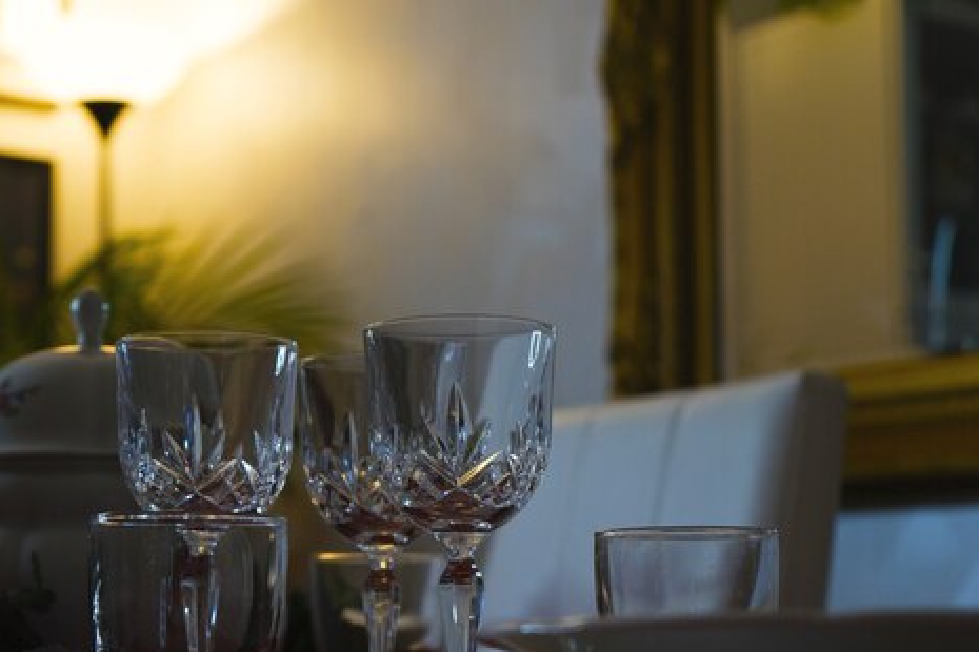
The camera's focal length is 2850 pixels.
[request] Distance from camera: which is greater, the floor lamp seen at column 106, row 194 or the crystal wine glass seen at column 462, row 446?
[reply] The floor lamp is deeper.
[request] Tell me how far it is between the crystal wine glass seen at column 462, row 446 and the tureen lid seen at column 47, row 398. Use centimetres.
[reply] The distance is about 34 cm.
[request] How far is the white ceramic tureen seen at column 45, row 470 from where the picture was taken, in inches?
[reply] That's 60 in.
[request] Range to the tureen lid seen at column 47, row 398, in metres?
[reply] The depth is 1.56 m.
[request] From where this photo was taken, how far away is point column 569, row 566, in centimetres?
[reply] Looks like 231 cm.
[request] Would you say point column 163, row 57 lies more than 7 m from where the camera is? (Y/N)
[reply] N
